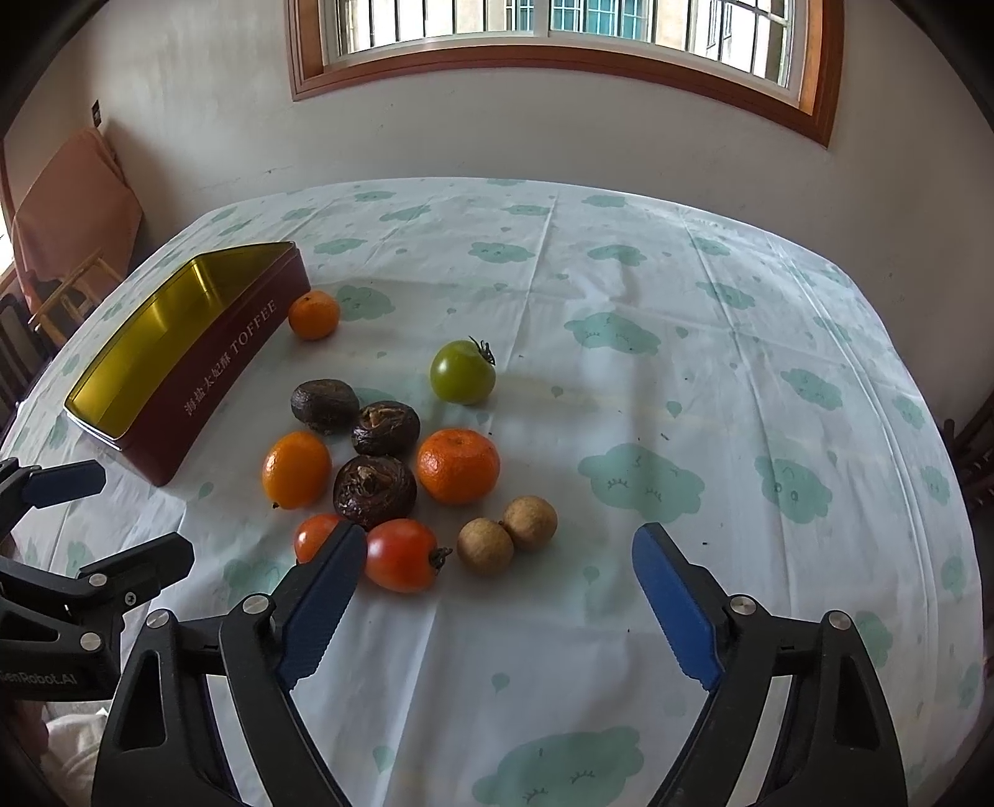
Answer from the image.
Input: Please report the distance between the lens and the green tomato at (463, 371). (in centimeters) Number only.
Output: 20.6
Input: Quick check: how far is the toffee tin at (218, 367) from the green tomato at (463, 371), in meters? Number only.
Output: 0.187
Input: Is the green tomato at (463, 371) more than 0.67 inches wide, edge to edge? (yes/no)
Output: Yes.
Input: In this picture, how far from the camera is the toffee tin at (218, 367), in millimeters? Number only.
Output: 224
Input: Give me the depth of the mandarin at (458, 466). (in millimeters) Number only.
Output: 167
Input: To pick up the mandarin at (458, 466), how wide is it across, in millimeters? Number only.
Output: 39
